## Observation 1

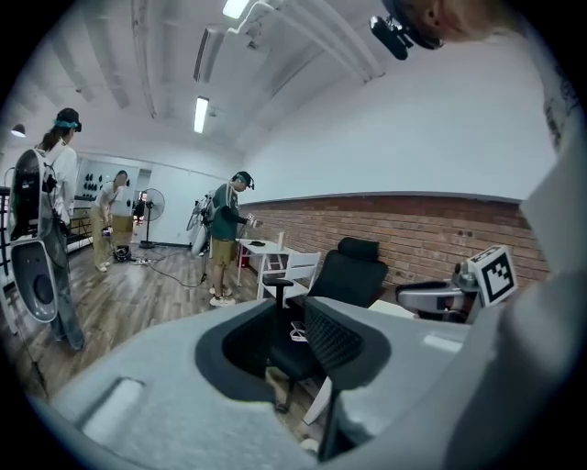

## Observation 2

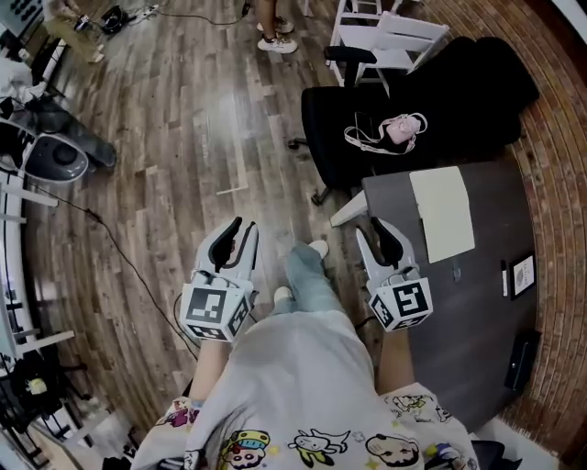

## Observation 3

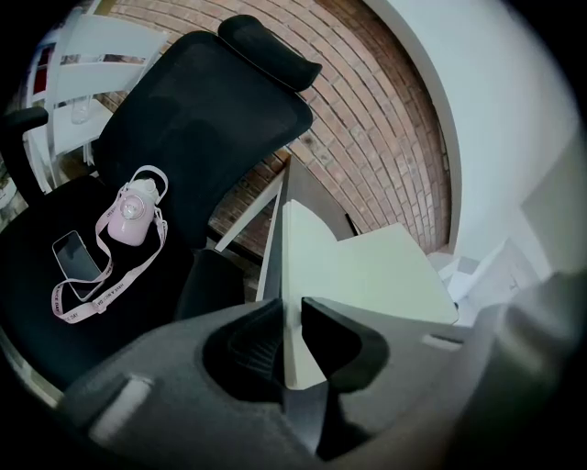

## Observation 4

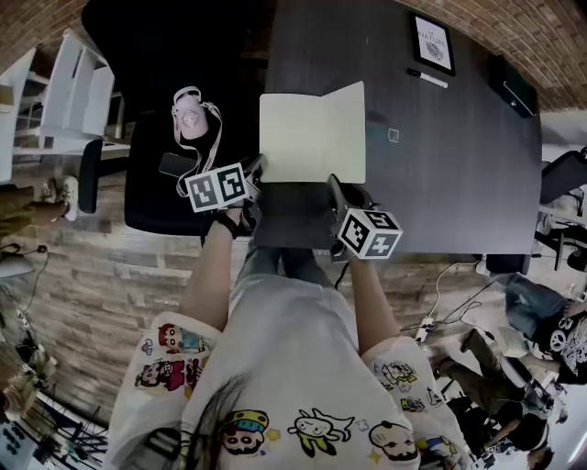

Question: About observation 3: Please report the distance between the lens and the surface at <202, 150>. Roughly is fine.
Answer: Depth: 0.3 metres.

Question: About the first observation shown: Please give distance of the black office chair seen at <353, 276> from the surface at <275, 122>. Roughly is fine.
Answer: About 3.1 metres, straight-line.

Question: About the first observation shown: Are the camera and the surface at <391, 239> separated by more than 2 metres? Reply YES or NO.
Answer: NO.

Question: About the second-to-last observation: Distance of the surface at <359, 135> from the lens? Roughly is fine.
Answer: About 0.5 metres from the camera.

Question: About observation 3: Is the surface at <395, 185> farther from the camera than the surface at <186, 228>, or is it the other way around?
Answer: Looks like the surface at <395, 185>.

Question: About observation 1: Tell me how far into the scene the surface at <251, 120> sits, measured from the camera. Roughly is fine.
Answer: It's about 2.4 metres away.

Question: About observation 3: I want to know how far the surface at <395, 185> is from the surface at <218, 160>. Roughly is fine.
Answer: Roughly 0.8 metres.

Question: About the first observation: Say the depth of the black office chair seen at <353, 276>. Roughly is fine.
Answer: 0.9 metres or so.

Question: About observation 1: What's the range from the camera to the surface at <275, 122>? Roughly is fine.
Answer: Maybe 2.4 metres.

